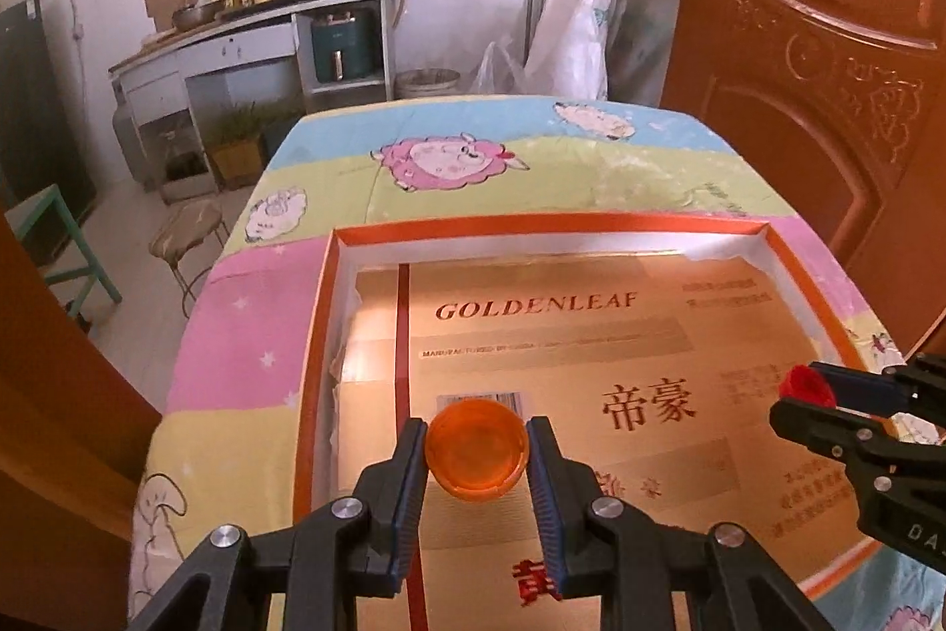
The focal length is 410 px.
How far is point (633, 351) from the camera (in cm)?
20.0
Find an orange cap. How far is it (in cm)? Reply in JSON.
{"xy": [477, 440], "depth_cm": 11.1}
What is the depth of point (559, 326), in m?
0.210
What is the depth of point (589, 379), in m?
0.188
